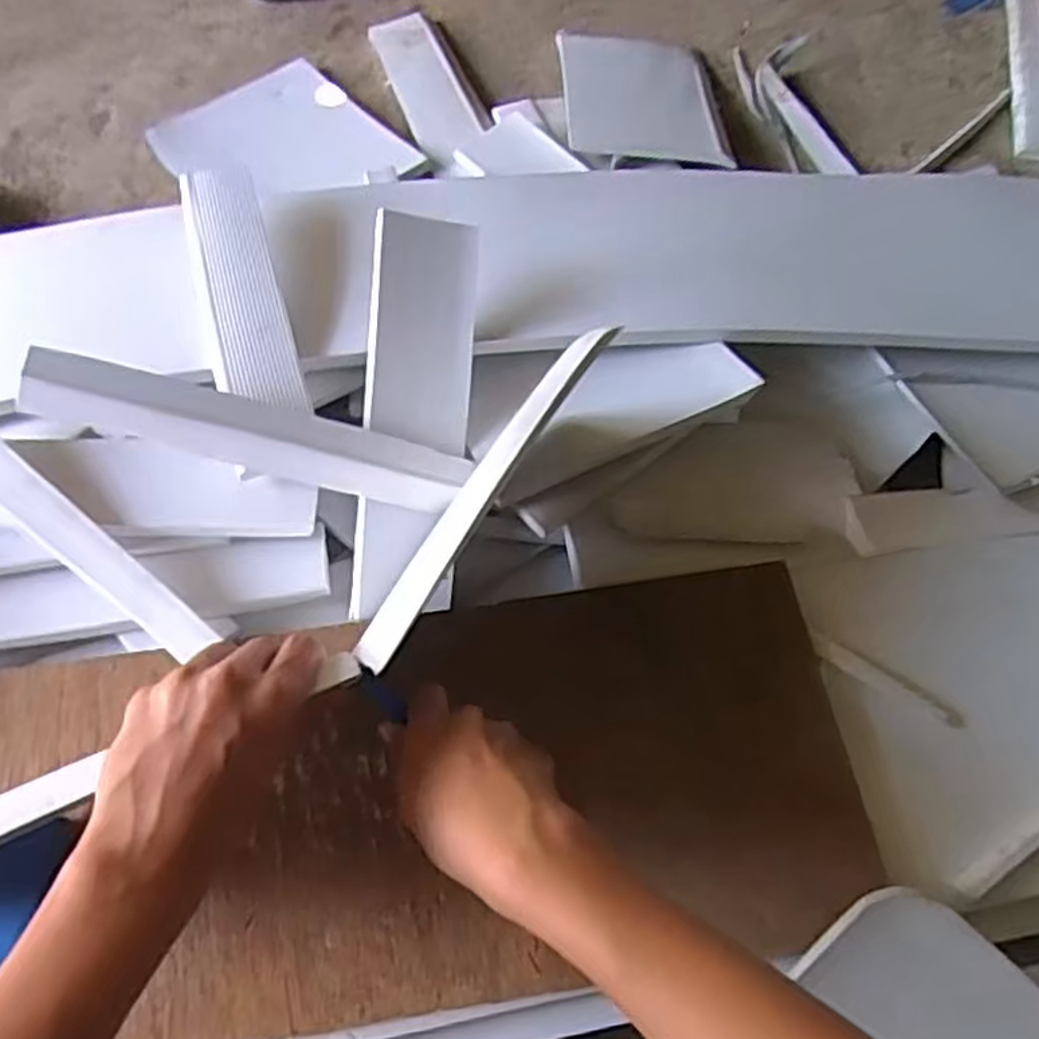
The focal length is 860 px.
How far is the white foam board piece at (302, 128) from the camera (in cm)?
83.1
